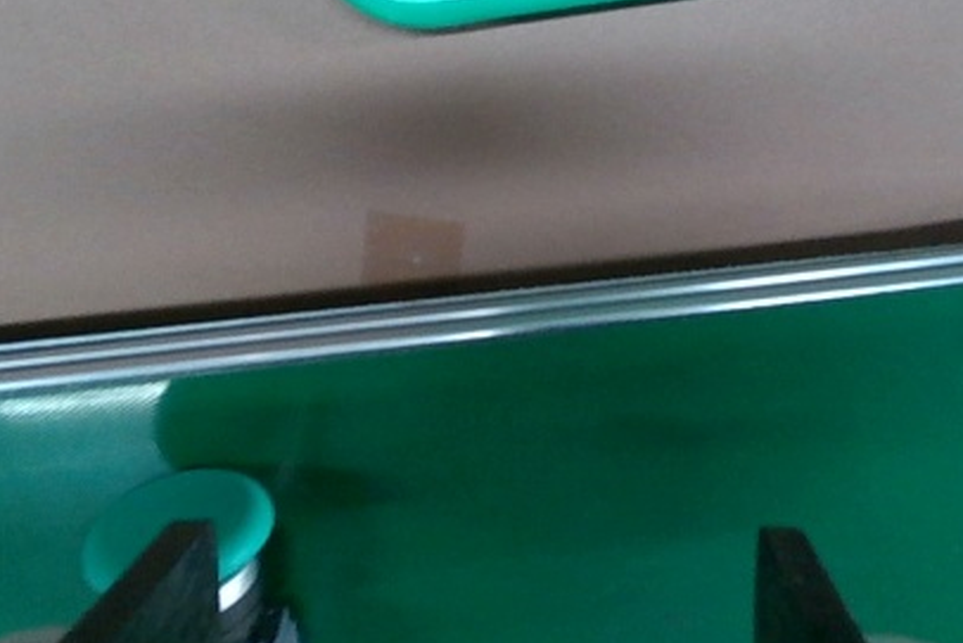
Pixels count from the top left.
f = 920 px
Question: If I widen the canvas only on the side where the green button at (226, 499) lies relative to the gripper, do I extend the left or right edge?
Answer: left

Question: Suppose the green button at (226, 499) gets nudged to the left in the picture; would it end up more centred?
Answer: no

